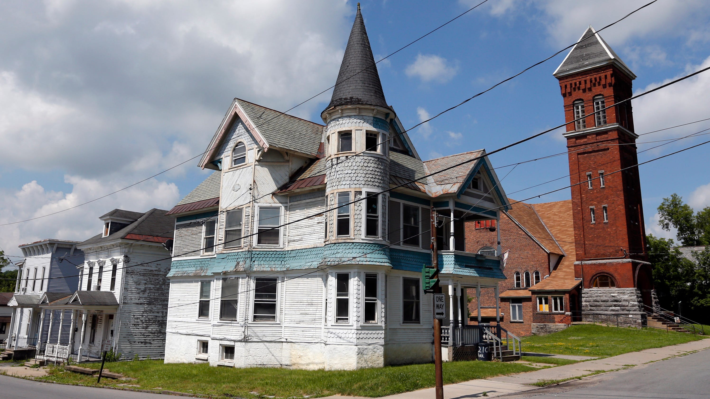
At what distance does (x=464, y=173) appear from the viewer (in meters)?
22.5

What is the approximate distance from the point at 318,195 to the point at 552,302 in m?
26.6

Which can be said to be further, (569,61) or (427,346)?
(569,61)

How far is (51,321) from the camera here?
32938 mm

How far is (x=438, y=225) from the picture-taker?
22.7 meters

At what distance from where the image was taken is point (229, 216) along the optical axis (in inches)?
949

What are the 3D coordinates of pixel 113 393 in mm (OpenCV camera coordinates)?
(-7610, 6116, 16500)

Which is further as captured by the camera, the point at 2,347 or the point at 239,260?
the point at 2,347

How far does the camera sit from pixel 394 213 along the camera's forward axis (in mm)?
21438

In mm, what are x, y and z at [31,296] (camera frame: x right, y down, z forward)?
(-23574, 7086, 38188)

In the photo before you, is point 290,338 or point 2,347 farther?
point 2,347

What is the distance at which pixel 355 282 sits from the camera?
19547mm

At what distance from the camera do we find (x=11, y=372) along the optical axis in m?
26.0

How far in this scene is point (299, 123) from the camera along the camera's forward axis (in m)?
25.9

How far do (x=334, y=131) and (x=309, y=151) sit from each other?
314 cm

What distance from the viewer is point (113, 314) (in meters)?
31.0

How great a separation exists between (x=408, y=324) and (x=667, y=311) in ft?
105

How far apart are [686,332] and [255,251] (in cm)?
3356

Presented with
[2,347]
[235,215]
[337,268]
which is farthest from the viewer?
[2,347]

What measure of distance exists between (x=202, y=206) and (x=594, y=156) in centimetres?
3299

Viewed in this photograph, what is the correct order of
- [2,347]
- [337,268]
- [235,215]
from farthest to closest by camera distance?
[2,347] → [235,215] → [337,268]

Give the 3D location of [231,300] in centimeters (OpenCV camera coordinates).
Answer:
(-547, 446, 2316)

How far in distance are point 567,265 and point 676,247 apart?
49.3 ft
